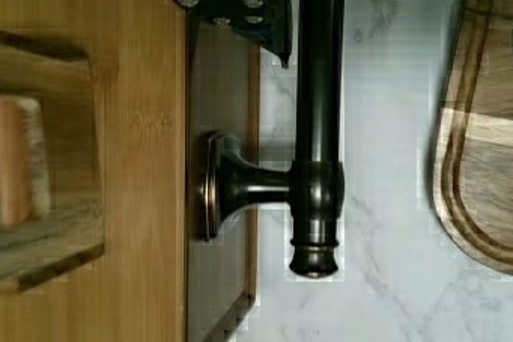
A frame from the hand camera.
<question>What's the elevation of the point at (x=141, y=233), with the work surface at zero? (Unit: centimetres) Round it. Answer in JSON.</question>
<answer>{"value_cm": 13}</answer>
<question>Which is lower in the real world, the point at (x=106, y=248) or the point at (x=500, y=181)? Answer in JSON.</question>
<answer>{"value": "point at (x=500, y=181)"}</answer>
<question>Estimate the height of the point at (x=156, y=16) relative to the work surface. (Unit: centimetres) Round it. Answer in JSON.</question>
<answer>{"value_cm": 13}</answer>
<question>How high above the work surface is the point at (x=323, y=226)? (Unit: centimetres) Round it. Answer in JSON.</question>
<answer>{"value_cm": 8}</answer>
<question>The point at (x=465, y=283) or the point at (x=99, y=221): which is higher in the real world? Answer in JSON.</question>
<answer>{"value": "point at (x=99, y=221)"}</answer>
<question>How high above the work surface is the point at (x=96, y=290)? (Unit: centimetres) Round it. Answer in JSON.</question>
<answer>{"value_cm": 12}</answer>
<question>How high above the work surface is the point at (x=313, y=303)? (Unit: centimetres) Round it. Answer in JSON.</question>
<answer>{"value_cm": 0}</answer>
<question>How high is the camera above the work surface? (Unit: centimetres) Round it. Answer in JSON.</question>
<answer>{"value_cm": 30}</answer>
